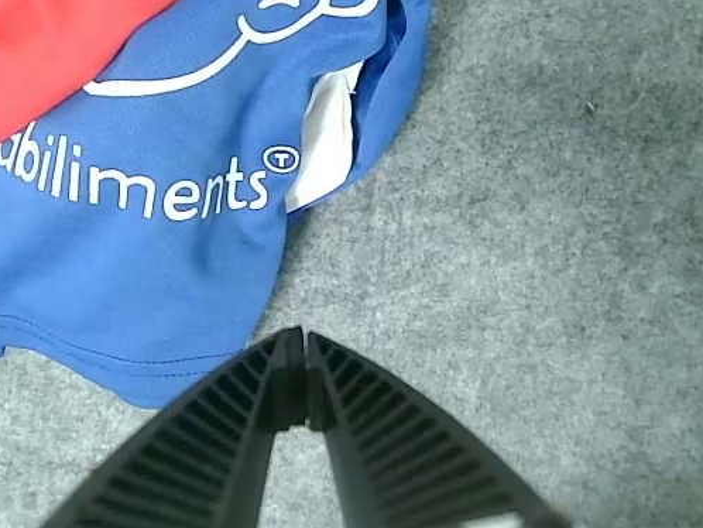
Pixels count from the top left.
1. Is the distance from the camera to the spot at (379, 514) smaller than the distance from the camera to the red shirt at pixel (20, 24)?
Yes.
2. Is the distance from the camera to the blue shirt at pixel (189, 180) smaller than the distance from the camera to the spot at (654, 329)?
Yes.
3. Is the distance from the camera to the spot at (249, 12) smaller than the distance from the camera to the spot at (438, 72)?
Yes.
4. Can you tell how far the spot at (624, 391) is from the camera? Answer in a sentence.
The range from the camera to the spot at (624, 391) is 0.258 m.
